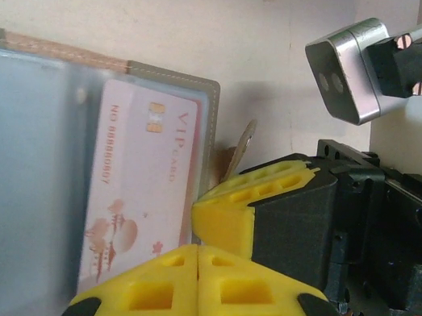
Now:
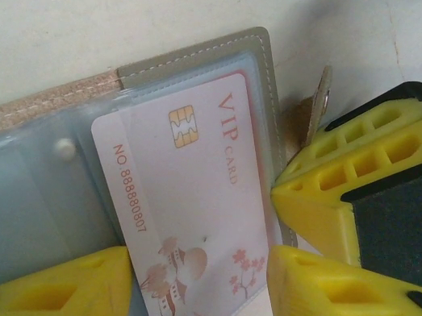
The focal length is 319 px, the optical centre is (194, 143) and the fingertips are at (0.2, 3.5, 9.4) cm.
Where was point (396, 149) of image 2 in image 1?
[286, 182]
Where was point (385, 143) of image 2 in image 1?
[279, 179]
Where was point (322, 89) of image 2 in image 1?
[246, 134]
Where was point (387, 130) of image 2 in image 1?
[282, 173]
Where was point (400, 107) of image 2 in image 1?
[291, 164]
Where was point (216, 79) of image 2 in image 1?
[183, 98]
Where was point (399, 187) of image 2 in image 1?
[286, 198]
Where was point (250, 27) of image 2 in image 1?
[209, 80]
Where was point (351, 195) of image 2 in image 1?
[254, 203]
